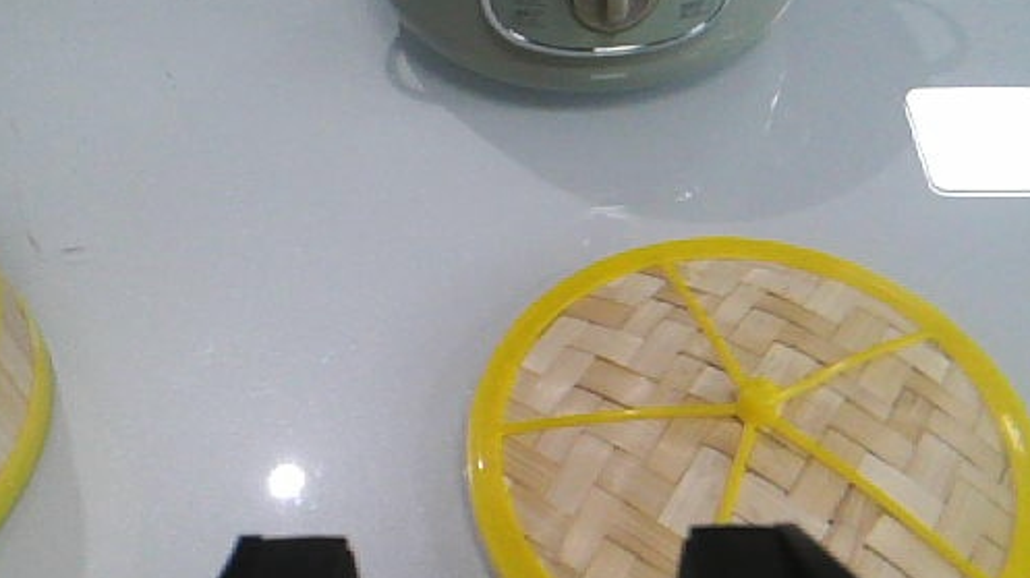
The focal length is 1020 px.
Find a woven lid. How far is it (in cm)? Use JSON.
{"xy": [703, 382], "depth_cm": 40.2}
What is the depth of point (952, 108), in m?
0.553
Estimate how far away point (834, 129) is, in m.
0.546
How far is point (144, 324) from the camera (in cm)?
47.7
